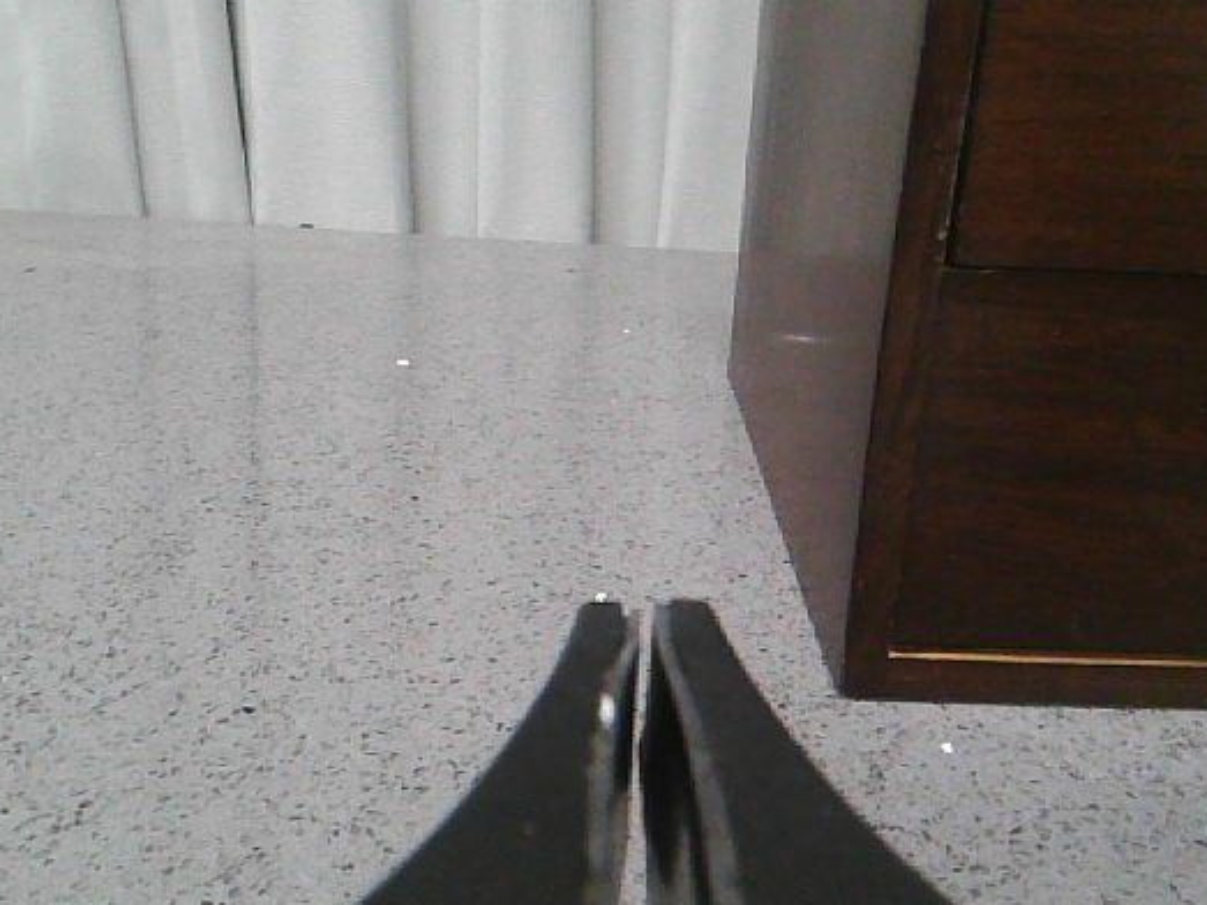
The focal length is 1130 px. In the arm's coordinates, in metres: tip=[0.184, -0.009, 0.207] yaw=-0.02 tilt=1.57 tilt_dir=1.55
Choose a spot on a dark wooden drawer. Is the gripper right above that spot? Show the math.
Dark wooden drawer: pixel (1157, 84)
Going straight down, the gripper lands: below the image
Offset right in the image ≈ 0.111 m
Offset up in the image ≈ 0.157 m
Image right, in the arm's axes = (cos(yaw), sin(yaw)) = (cos(-0.02), sin(-0.02)) = (1.000, -0.020)
Image up, in the arm's axes = (-sin(yaw), cos(yaw)) = (0.020, 1.000)
Move = offset right · image right + offset up · image up = 0.111 · (1.000, -0.020) + 0.157 · (0.020, 1.000) = (0.114, 0.155) m
Goal = tip + move = (0.184, -0.009) + (0.114, 0.155) = (0.298, 0.146) m
Length of the move = √(0.114² + 0.155²) = 0.192 m
Lined up (within 0.02 m)? 0.192 ≥ 0.02, so no
